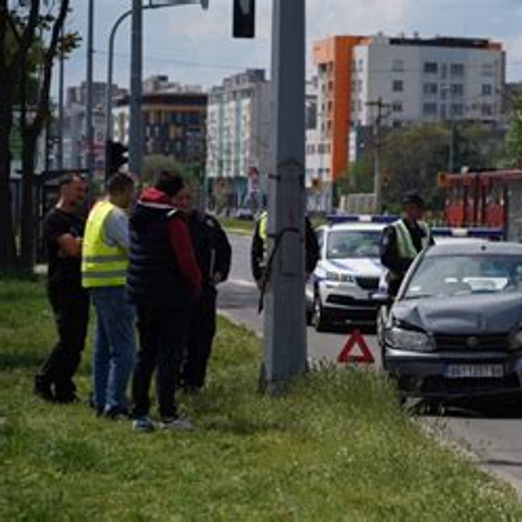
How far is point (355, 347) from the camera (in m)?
15.703
